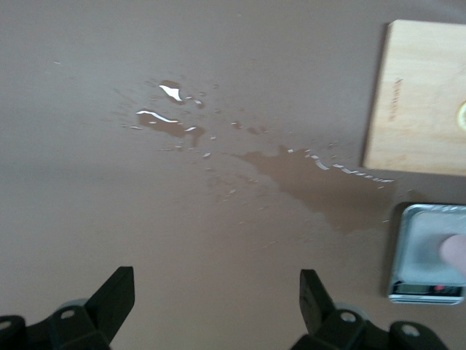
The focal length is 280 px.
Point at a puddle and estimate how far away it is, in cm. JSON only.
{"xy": [350, 200], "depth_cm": 52.5}
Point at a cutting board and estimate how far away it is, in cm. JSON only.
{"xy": [416, 135], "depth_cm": 48.6}
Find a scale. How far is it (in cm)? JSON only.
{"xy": [423, 278], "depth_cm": 52.2}
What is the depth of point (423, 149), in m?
0.492
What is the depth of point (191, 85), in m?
0.479
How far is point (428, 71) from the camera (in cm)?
46.3
